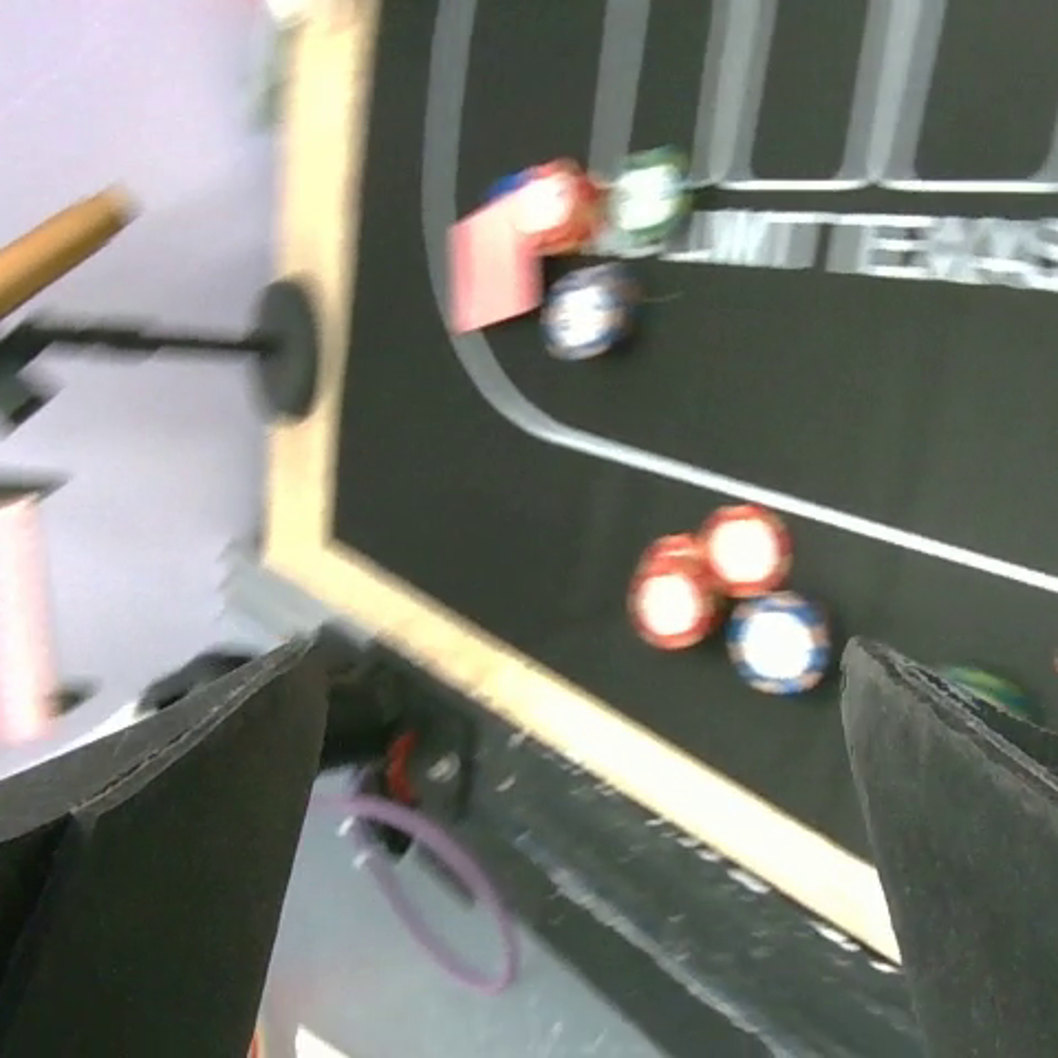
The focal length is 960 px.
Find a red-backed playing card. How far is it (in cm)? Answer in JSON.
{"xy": [494, 254], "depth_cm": 51.7}
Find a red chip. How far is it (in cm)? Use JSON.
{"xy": [741, 538], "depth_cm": 40.8}
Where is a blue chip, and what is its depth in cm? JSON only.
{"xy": [779, 627], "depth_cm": 38.6}
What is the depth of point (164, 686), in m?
0.547
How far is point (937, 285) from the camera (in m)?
0.339
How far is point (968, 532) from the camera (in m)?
0.336
